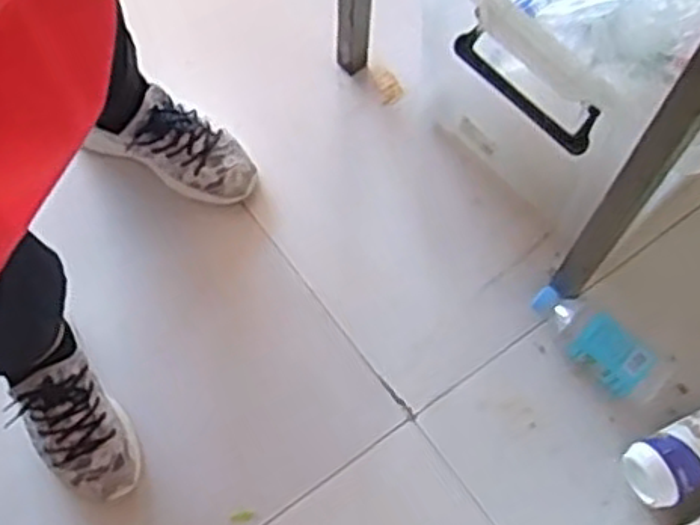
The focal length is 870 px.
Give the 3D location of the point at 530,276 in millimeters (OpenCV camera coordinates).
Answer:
(227, 20, 1098)

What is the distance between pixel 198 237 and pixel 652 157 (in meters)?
0.585

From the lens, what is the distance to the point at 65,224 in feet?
3.652

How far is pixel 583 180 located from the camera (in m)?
1.034

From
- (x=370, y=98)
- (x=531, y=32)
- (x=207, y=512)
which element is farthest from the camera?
(x=370, y=98)

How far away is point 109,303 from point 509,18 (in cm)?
58.3

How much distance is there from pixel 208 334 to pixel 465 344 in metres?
0.323

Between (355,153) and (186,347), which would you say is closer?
(186,347)

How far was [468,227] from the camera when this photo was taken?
3.778ft

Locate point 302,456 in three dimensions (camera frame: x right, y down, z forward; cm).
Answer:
(-5.8, 23.5, 102.7)

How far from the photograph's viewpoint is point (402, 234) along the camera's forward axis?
3.851 feet

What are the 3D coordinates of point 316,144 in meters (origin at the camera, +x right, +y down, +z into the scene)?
(-0.048, -0.164, 1.249)

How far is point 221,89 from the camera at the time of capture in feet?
4.300

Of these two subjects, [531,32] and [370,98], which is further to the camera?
[370,98]

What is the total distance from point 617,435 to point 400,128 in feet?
1.641

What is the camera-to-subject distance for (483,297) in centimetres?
110.2

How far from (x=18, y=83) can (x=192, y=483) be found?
1.771 ft

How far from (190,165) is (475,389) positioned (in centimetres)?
45.8

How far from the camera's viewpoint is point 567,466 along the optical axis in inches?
39.56

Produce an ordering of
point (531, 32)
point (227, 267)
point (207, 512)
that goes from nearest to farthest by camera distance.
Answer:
point (531, 32) → point (207, 512) → point (227, 267)

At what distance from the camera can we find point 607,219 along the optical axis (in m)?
0.901

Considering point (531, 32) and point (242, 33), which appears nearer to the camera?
point (531, 32)

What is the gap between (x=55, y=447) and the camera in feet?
3.152
